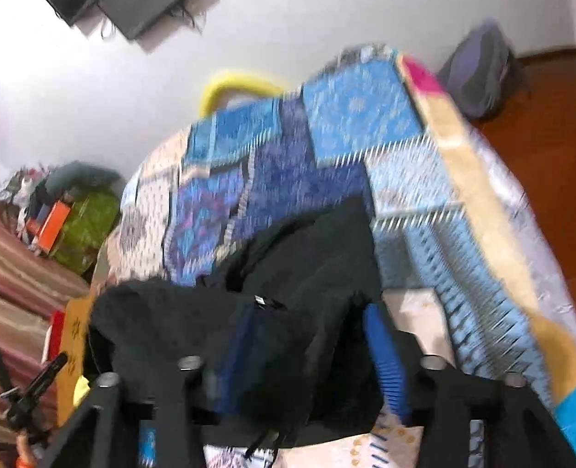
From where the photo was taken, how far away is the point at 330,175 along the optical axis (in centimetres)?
45.2

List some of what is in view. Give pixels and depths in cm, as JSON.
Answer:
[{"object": "grey backpack", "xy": [482, 69], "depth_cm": 77.1}]

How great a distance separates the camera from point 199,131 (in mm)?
627

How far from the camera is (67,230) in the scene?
45.89 inches

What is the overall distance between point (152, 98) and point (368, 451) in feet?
4.844

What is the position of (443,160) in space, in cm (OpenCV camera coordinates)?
(24.3, -11.8, 38.6)

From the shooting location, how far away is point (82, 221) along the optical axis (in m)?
1.266

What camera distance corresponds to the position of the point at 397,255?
0.317 meters

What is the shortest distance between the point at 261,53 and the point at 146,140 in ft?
2.468

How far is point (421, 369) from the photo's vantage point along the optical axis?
0.225 feet

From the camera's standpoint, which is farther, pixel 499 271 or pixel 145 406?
pixel 499 271

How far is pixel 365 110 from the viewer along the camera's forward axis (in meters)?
0.462

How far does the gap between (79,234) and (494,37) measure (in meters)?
2.139

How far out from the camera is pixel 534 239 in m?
0.340

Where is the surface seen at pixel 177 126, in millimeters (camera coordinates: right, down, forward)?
(-576, -549, 1300)

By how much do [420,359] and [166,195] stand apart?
0.596 metres

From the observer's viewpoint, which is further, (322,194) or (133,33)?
(133,33)

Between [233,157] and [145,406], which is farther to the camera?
[233,157]
